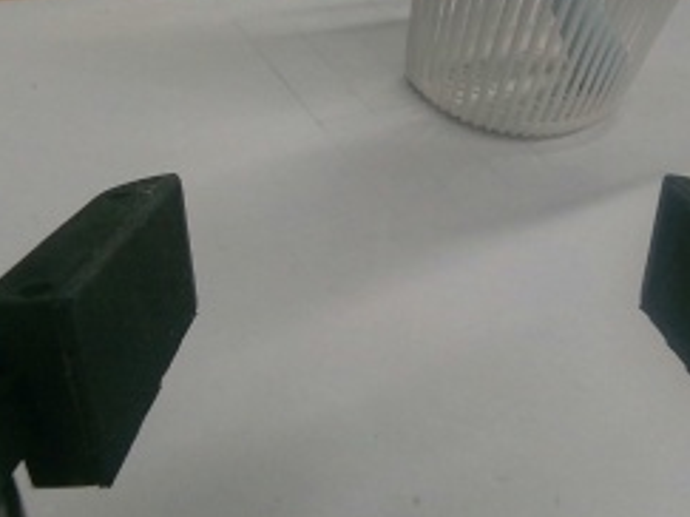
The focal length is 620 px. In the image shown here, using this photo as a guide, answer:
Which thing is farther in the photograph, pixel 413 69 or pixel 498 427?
pixel 413 69

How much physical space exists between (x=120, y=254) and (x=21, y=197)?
0.18 meters

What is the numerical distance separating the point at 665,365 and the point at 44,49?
0.31 m

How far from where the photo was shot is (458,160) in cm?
28.7

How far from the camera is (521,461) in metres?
0.19

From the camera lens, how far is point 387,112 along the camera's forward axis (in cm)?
30.6

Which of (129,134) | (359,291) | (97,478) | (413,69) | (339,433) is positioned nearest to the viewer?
(97,478)

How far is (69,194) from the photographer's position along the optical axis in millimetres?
242

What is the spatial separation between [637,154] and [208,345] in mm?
236

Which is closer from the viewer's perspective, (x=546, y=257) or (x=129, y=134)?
(x=546, y=257)

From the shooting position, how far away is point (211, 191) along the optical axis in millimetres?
252

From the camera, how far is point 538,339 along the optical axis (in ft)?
0.72

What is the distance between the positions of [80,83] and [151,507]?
204 millimetres

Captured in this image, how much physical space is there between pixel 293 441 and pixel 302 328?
0.04 meters

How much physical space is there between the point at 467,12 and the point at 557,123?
0.07 m

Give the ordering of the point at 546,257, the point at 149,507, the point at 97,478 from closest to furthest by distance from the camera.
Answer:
the point at 97,478, the point at 149,507, the point at 546,257

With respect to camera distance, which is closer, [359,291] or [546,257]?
[359,291]

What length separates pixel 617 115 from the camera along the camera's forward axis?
33.3 cm

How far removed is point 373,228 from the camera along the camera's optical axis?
24.9cm

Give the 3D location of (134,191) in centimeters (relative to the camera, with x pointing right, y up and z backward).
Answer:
(-3.3, 1.1, -10.0)

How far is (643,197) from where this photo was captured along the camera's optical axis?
28.6cm

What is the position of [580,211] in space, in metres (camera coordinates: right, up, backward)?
(0.107, 0.021, -0.272)

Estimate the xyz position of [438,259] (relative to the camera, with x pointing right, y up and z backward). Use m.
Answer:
(0.037, -0.001, -0.242)
